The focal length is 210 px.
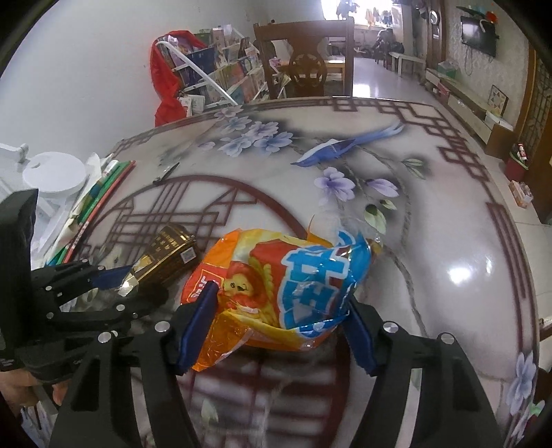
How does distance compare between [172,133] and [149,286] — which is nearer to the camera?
[149,286]

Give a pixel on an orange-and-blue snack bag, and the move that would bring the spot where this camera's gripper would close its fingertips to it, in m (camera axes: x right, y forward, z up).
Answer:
(279,286), offset (0.000, -0.039, 0.013)

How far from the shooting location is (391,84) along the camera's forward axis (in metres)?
2.277

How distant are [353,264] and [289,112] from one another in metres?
0.340

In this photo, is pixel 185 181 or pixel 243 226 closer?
pixel 243 226

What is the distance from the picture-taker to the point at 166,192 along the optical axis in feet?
0.860

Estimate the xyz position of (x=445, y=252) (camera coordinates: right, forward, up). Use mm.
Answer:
(152, 145, -18)

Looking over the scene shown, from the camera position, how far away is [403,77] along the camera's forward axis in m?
2.545

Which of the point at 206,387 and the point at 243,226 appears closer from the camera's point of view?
the point at 206,387

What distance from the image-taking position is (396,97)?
1947 mm

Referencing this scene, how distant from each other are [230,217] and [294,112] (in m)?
0.240

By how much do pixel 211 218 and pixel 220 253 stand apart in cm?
8.2

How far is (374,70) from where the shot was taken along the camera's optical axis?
2785 mm

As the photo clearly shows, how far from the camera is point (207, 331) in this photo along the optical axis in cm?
9.3

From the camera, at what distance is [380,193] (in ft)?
0.639

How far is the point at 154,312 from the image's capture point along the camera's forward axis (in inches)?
6.45

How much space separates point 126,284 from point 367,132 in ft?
1.109

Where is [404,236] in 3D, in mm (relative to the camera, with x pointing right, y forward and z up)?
(113, 163, -4)
